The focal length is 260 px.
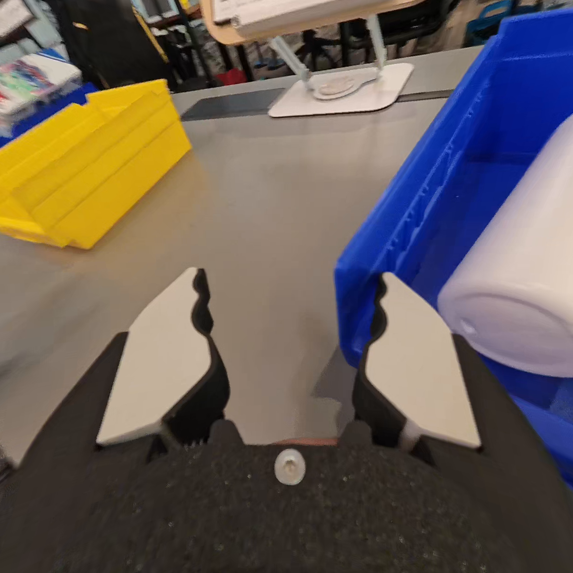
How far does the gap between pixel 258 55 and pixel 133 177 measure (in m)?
3.870

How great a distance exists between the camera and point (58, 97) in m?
0.652

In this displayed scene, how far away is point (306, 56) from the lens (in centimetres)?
256.7

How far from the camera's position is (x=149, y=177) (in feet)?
1.403

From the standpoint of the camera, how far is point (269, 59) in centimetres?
318.8

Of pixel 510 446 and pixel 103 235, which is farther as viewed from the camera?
pixel 103 235

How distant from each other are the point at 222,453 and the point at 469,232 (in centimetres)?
25.0

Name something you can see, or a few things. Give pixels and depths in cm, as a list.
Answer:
- blue bin (401, 249): 15.9 cm

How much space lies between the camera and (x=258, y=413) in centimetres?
18.0

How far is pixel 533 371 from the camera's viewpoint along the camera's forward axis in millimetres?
130

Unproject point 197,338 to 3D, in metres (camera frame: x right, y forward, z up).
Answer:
(-0.028, 0.082, -0.017)

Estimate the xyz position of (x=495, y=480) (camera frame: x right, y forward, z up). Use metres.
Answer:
(0.042, 0.049, -0.039)

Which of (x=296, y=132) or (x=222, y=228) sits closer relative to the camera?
(x=222, y=228)

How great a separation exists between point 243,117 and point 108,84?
1.596 metres

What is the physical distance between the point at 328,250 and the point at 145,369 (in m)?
0.205

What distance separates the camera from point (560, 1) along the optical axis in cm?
135.1

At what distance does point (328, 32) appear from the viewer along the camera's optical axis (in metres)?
2.762

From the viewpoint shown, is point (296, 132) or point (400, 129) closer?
point (400, 129)
